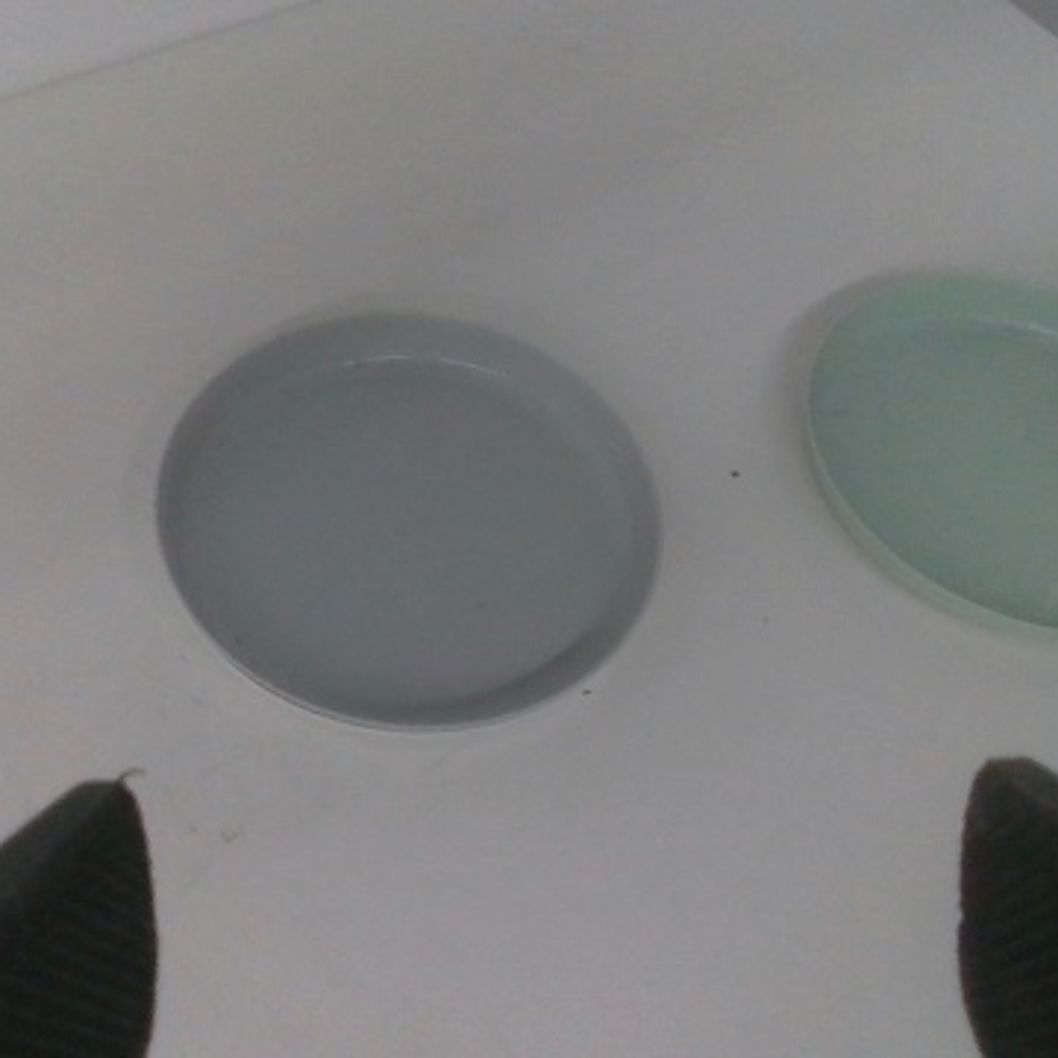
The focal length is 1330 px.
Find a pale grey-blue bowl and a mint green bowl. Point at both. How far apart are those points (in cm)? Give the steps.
Pale grey-blue bowl: at (404, 521), depth ≈ 50.6 cm
Mint green bowl: at (1024, 445), depth ≈ 56.9 cm
Offset across the image ≈ 26.1 cm
Depth offset = 56.9 - 50.6 = 6.3 cm
Straight-line distance = √(offset across the image² + depth offset²) = √(26.1² + 6.3²) = 26.8 cm
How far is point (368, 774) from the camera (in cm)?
45.1
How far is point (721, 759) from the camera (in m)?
0.470
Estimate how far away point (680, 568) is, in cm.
51.4
